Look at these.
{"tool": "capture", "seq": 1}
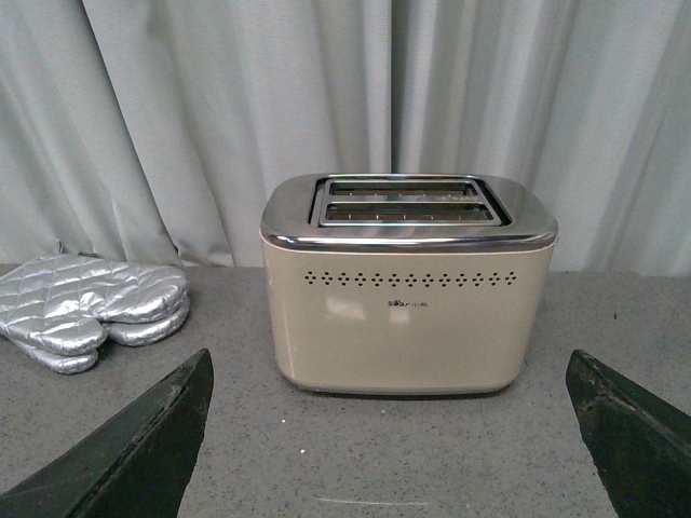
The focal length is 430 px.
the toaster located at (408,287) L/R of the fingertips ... right
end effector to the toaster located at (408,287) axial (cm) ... 21.2
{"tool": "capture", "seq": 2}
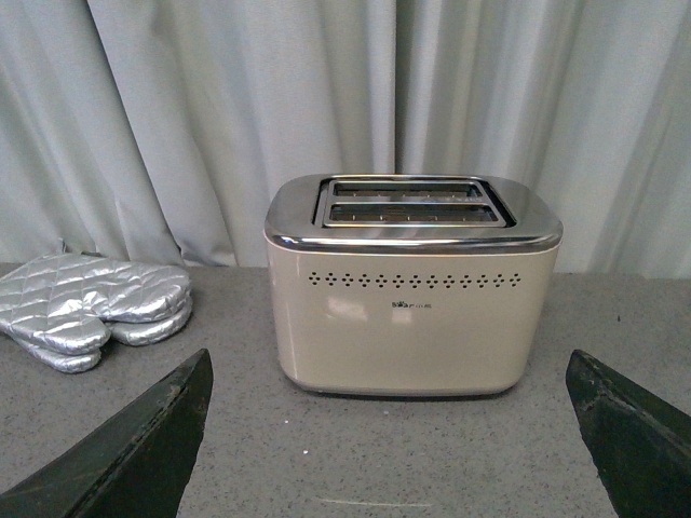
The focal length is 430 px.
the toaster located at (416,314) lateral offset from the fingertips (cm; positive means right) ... 4.9
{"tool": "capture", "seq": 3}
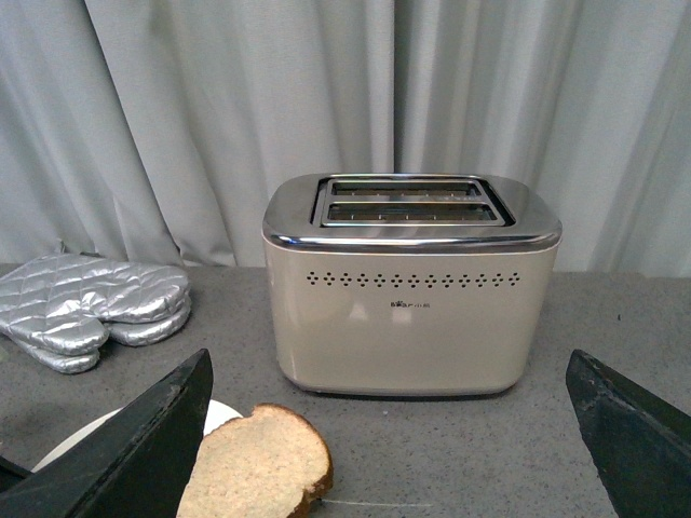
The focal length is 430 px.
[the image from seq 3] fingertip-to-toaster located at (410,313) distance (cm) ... 25.9
